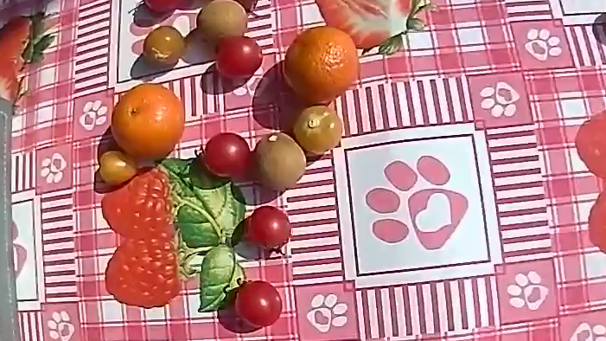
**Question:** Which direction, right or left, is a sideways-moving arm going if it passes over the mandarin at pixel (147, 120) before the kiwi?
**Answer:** right

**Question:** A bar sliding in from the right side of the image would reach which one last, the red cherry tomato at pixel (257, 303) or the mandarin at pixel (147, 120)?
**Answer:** the mandarin

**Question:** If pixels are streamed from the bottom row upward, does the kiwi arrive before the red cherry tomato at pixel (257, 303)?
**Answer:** no

